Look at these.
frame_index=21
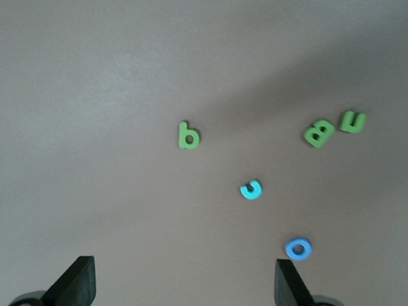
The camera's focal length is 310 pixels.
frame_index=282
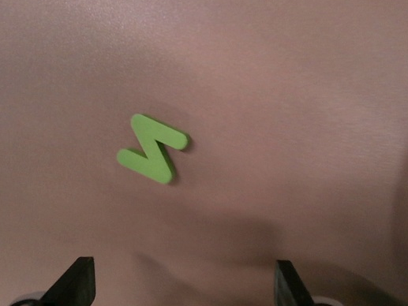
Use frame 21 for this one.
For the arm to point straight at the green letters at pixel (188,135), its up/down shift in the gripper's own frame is 2.8 in up.
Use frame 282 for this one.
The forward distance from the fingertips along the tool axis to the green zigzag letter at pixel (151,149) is 0.6 in.
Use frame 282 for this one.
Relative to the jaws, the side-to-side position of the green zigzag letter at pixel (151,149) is 0.8 in left.
